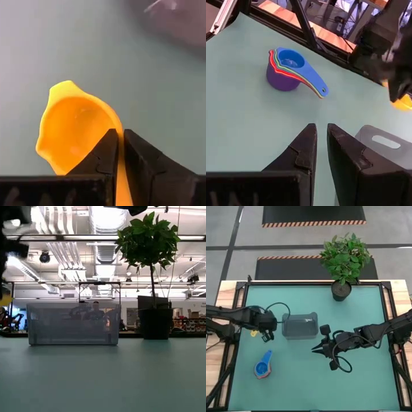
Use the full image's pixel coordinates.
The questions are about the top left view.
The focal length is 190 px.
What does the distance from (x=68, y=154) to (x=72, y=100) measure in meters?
0.038

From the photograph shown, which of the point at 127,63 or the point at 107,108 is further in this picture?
the point at 127,63

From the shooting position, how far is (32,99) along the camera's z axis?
0.225m

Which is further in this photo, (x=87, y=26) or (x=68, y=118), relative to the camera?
(x=87, y=26)

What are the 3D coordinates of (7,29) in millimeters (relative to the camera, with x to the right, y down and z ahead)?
(-117, -91, 228)

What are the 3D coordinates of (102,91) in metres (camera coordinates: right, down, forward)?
(0.000, -0.013, 0.205)

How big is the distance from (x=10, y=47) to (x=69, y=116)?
0.521 feet

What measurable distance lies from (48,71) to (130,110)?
4.13 inches

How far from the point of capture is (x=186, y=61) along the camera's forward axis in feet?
0.603

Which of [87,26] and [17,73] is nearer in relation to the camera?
[87,26]

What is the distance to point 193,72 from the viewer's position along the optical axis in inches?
7.19

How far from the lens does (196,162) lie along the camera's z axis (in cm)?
18.6

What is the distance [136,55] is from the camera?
195mm

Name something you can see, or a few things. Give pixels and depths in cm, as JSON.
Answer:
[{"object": "yellow measuring cup", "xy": [73, 129], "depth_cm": 12.7}, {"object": "bowl", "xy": [61, 131], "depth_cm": 12.6}]

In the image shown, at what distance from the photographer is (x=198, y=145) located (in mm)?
184

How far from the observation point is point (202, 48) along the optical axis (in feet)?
0.589

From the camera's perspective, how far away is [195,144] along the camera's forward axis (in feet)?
0.607
